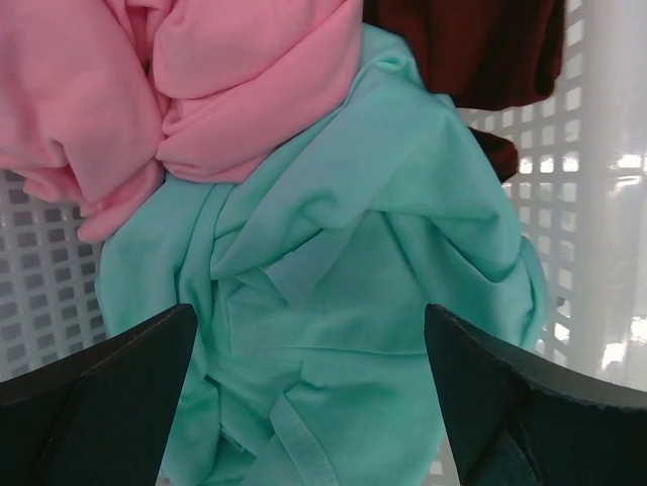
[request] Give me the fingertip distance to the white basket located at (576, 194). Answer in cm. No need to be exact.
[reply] It's 10 centimeters.
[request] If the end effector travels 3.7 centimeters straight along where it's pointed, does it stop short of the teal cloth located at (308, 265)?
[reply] Nope
